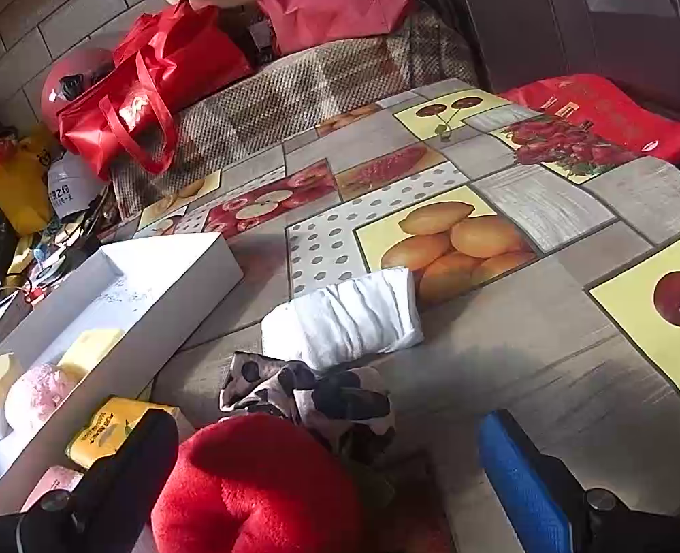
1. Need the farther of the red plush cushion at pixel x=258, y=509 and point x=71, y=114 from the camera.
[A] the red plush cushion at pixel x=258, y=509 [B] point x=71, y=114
B
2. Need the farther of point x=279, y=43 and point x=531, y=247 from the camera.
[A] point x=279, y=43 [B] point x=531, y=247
A
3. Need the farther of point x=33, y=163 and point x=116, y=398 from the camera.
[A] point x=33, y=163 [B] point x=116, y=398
A
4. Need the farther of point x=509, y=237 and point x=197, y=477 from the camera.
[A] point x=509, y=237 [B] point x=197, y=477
A
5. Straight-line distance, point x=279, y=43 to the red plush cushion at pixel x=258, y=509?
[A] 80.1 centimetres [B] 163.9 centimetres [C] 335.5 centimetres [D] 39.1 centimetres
A
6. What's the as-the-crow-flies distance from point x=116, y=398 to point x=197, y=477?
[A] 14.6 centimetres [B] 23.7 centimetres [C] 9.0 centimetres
A
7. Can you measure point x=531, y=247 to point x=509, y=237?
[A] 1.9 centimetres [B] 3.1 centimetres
A
